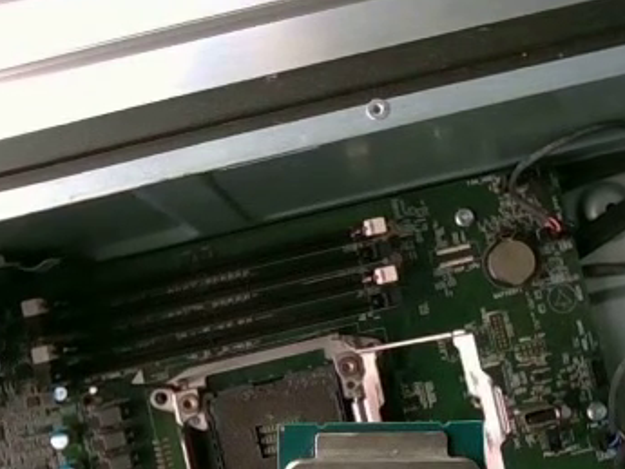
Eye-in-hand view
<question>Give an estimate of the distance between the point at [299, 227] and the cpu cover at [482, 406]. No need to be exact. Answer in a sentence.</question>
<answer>Going straight from the point at [299, 227] to the cpu cover at [482, 406] covers 110 millimetres.</answer>
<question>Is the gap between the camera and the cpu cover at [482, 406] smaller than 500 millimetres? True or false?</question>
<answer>true</answer>
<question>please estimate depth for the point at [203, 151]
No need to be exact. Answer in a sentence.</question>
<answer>The point at [203, 151] is at a depth of 165 millimetres.</answer>
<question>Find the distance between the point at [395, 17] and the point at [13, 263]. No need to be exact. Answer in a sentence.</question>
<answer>The actual distance between the point at [395, 17] and the point at [13, 263] is close to 196 millimetres.</answer>
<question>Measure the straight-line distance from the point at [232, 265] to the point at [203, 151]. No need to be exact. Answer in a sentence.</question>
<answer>As the crow flies, the point at [232, 265] to the point at [203, 151] is 153 millimetres.</answer>
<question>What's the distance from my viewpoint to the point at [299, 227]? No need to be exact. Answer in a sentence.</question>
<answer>From the viewpoint of this photo, the point at [299, 227] is 315 millimetres away.</answer>
